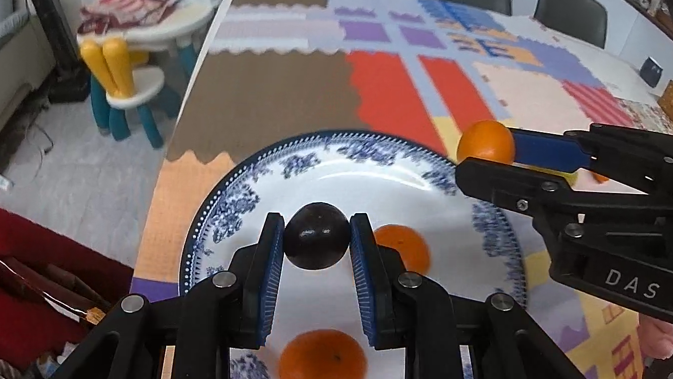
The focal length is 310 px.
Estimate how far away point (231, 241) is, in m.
0.17
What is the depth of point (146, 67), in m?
1.10
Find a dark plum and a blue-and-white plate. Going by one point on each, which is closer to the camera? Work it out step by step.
Dark plum: pixel (317, 242), depth ≈ 10.8 cm
Blue-and-white plate: pixel (239, 204), depth ≈ 19.0 cm
Depths: 10.8 < 19.0
Closer to the camera: dark plum
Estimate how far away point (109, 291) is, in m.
0.26
